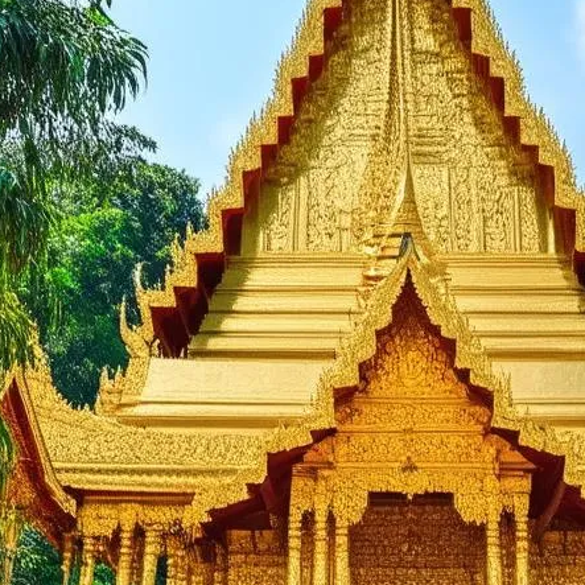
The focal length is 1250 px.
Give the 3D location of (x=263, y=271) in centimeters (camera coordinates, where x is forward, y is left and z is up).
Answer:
(1681, 38, 28)

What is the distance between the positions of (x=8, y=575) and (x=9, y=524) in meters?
1.15

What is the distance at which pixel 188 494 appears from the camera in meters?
13.7

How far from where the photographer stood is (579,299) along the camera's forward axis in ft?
52.4

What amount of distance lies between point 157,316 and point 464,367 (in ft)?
19.3

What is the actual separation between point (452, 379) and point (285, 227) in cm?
545

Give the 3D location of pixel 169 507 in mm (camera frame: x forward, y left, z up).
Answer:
(13789, 1323, -2339)

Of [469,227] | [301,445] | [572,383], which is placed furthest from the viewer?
[469,227]

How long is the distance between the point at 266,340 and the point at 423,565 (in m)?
3.62

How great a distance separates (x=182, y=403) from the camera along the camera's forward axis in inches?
581

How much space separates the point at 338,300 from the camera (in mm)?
16204

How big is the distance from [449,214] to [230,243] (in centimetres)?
303

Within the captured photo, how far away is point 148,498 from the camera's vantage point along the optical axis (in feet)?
45.2

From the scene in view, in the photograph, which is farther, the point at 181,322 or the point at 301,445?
the point at 181,322

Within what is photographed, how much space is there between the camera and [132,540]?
14.2m

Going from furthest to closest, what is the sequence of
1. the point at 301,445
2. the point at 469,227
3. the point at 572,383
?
the point at 469,227 → the point at 572,383 → the point at 301,445

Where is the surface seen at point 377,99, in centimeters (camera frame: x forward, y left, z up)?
(1794, -122, 277)

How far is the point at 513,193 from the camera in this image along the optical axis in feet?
56.6

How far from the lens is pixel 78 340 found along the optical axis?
32.1m

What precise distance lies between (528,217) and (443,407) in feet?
17.7

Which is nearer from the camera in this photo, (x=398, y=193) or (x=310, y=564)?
(x=310, y=564)

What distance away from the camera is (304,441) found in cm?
1209

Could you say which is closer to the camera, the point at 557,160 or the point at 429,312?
the point at 429,312
